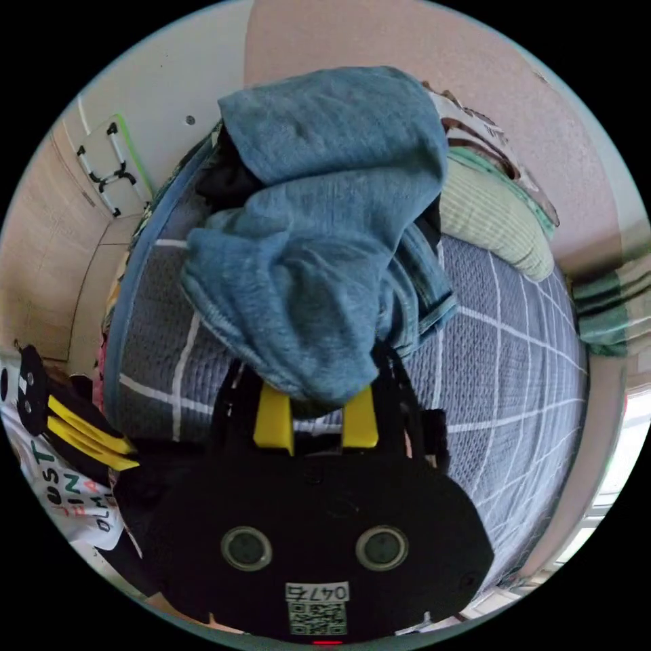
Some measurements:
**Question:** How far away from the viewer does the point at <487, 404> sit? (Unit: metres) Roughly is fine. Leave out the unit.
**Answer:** 0.23

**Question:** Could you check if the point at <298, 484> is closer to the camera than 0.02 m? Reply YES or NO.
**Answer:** NO.

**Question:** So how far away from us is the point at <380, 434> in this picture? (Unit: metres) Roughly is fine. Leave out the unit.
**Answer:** 0.06

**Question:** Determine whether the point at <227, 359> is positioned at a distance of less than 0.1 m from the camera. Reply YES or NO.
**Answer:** NO.

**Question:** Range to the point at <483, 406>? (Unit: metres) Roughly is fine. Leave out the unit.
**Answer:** 0.23

